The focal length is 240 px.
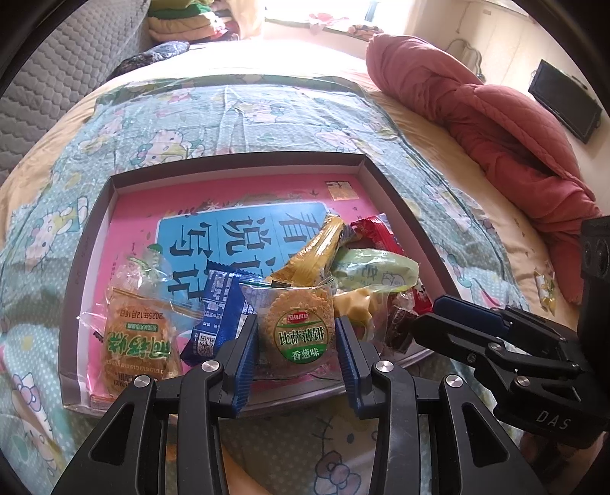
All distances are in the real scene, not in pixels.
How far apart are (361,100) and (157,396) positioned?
64.6 cm

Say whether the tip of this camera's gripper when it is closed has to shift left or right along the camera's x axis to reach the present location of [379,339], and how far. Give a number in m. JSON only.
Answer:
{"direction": "right", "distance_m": 0.052}

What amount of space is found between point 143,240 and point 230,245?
0.08 metres

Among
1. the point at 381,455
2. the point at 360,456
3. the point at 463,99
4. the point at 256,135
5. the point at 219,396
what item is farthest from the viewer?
the point at 463,99

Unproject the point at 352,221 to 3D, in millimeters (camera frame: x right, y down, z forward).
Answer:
(52, -40, 230)

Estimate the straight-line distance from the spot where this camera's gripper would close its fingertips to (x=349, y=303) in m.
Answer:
0.04

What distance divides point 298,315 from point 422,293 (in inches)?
4.56

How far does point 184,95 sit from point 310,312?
0.51m

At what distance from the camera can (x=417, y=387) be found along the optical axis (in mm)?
66

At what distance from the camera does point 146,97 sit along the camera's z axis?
345 millimetres

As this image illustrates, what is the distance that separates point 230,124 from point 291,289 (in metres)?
0.31

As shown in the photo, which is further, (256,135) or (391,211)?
(256,135)

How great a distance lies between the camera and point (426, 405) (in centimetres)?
6.0

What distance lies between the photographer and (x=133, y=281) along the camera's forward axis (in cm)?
12.2

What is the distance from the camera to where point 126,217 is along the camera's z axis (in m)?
0.18

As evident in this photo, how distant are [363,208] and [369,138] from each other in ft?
0.69

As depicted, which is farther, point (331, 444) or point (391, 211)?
point (391, 211)

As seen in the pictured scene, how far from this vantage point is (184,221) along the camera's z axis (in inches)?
7.69

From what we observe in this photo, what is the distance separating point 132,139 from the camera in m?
0.26

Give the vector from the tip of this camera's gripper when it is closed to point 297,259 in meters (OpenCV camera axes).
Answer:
(-0.001, -0.036, 0.016)

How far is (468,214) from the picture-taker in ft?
0.97

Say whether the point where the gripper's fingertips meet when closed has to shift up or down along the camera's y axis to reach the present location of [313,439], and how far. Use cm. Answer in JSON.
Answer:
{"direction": "down", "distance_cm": 8.0}

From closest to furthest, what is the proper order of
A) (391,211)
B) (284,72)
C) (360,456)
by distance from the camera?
1. (360,456)
2. (391,211)
3. (284,72)

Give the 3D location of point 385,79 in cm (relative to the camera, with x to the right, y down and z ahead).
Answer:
(26.4, -56.3, 53.2)

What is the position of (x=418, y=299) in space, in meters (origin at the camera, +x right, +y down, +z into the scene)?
(0.090, 0.030, 0.162)

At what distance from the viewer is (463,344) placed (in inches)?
3.58

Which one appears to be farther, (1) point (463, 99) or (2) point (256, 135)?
(1) point (463, 99)
